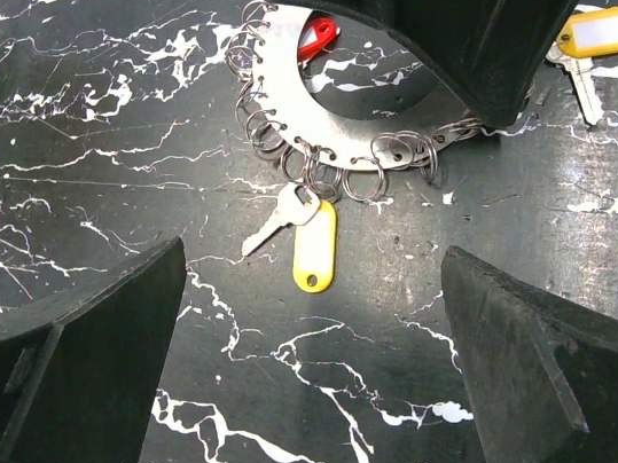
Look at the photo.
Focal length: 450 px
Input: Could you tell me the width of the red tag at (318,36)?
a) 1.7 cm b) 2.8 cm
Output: b) 2.8 cm
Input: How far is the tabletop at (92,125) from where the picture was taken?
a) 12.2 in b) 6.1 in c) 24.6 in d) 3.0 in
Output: a) 12.2 in
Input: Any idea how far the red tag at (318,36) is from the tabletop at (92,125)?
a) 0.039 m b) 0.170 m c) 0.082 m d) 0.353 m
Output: b) 0.170 m
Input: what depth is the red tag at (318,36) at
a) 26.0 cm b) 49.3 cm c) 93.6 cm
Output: a) 26.0 cm
